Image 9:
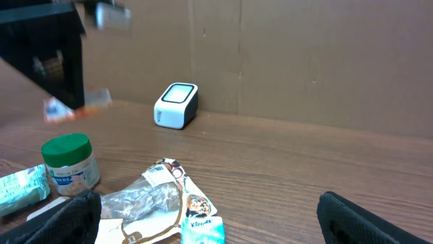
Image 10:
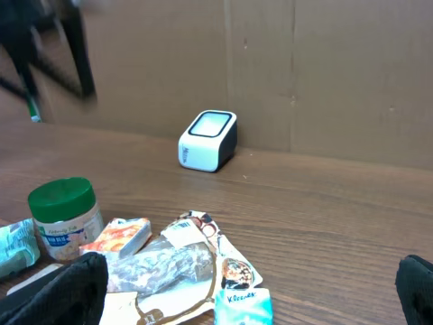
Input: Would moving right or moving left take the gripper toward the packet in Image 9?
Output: left
